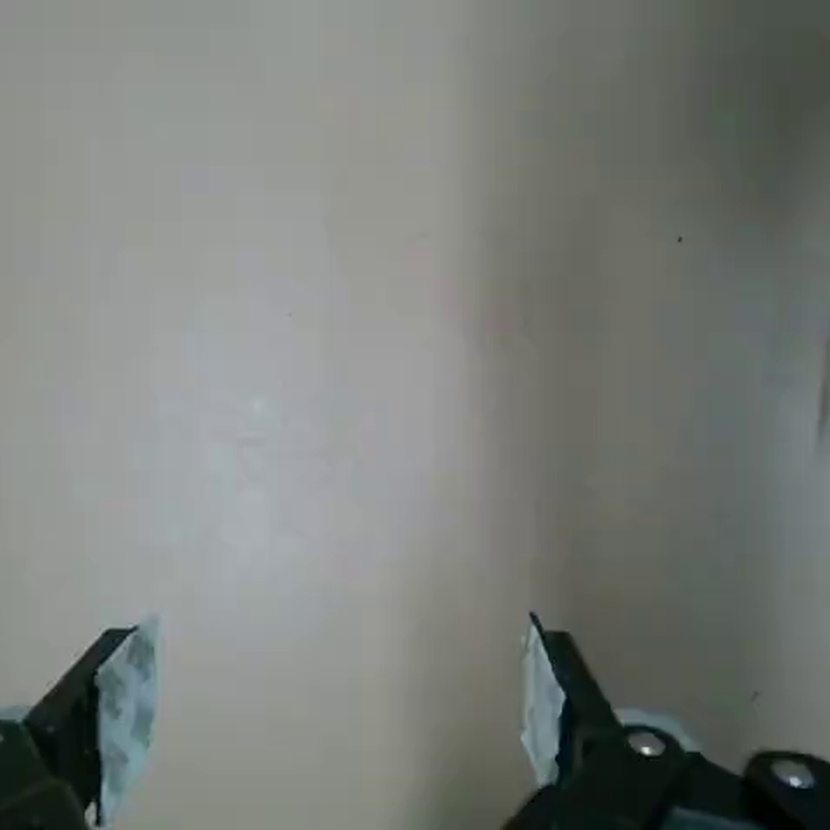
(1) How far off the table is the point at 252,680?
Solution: 0 mm.
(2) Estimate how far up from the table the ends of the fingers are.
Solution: 386 mm.
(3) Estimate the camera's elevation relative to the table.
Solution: 528 mm.
